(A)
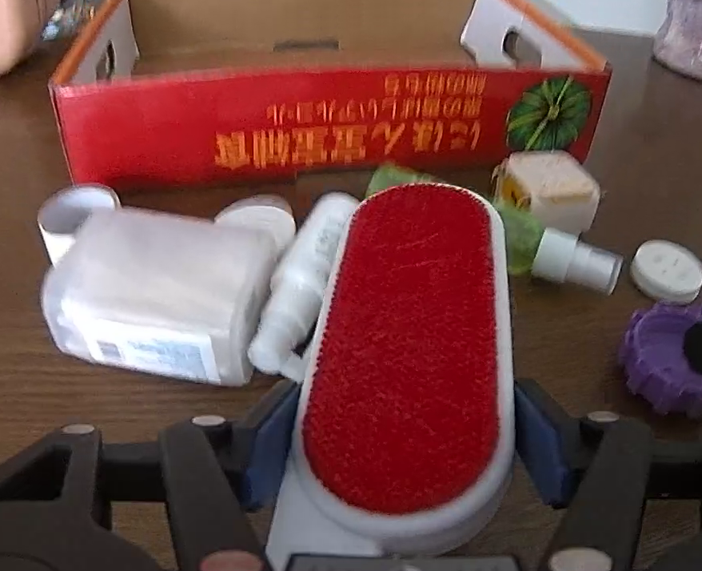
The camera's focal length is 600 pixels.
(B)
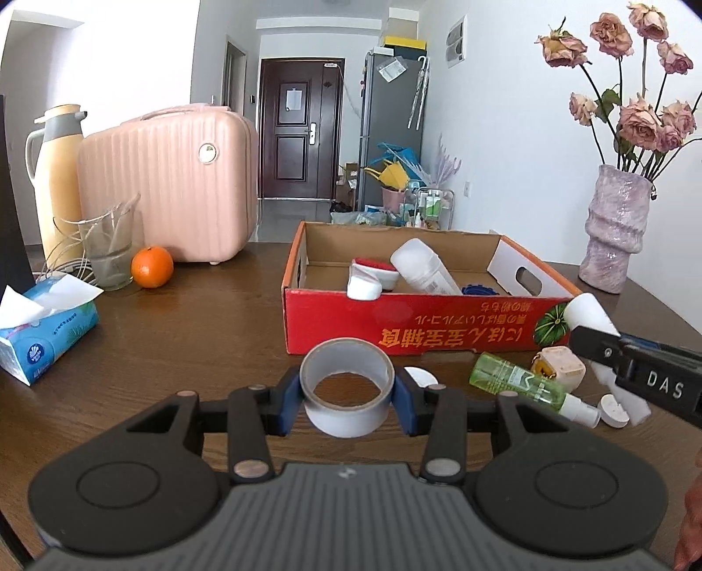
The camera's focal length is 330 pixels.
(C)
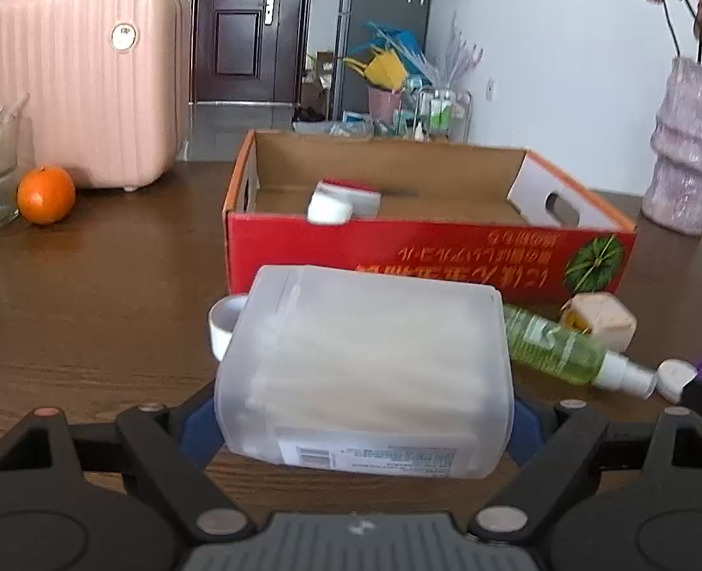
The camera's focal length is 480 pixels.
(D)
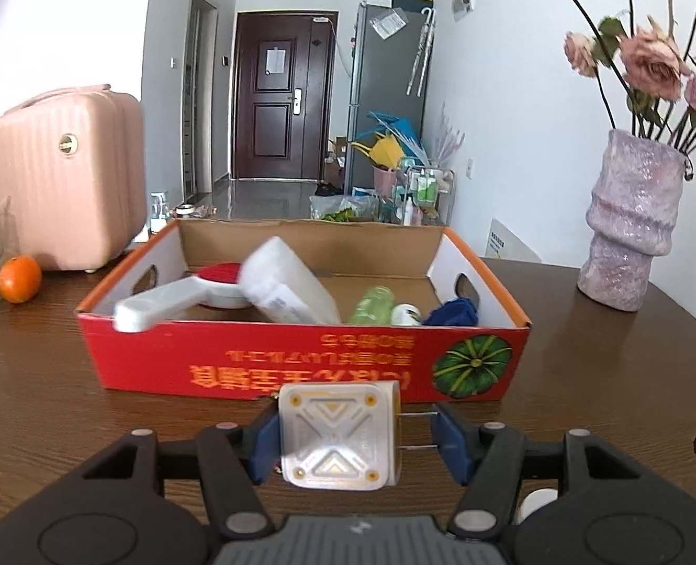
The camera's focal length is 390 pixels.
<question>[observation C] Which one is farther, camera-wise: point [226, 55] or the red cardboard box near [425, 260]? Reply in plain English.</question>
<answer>The farther one is point [226, 55].</answer>
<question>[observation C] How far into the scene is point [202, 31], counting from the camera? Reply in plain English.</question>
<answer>Close to 156.9 inches.</answer>
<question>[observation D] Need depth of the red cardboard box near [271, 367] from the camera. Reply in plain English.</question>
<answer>The depth is 9.9 inches.</answer>
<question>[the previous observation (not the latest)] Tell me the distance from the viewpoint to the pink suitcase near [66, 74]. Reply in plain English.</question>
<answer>Estimated at 15.6 inches.</answer>
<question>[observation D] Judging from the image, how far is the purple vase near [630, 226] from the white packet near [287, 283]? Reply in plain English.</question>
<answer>Roughly 16.7 inches.</answer>
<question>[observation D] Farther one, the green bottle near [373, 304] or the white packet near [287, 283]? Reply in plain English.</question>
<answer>The green bottle is the farther one.</answer>
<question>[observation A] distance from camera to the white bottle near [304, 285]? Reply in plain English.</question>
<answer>It's 9.5 inches away.</answer>
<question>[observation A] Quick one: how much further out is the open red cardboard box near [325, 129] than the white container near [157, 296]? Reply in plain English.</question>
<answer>The gap is 4.0 inches.</answer>
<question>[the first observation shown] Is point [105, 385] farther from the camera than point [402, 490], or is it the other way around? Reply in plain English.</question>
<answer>My answer is point [105, 385].</answer>
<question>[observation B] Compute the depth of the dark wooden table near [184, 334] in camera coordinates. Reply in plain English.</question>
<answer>12.6 inches from the camera.</answer>
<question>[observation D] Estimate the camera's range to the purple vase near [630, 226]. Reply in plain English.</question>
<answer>15.8 inches from the camera.</answer>
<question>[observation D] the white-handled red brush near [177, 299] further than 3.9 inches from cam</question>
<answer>yes</answer>
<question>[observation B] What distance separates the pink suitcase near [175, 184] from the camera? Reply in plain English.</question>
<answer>Approximately 15.9 inches.</answer>
